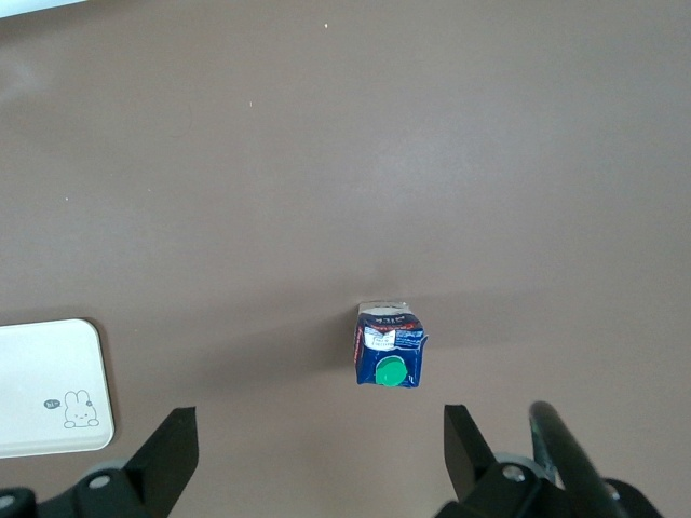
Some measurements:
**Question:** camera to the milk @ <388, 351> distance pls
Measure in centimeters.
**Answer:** 43.8

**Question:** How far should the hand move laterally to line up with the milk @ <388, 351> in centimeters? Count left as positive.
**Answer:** -5.5

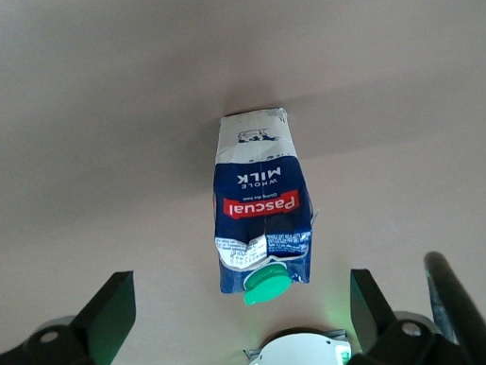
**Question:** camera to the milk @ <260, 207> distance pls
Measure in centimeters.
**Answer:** 26.0

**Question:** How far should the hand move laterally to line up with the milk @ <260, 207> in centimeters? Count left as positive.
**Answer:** -0.8

